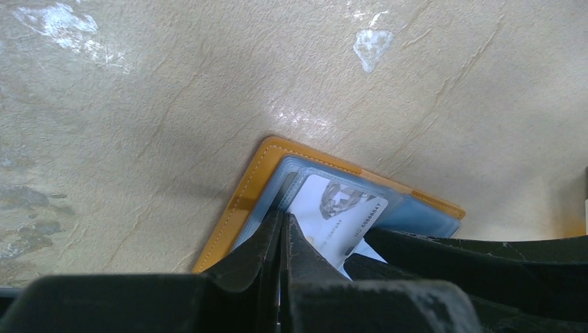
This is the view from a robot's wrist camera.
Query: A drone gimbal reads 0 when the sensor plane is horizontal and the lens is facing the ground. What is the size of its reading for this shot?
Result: ~39 deg
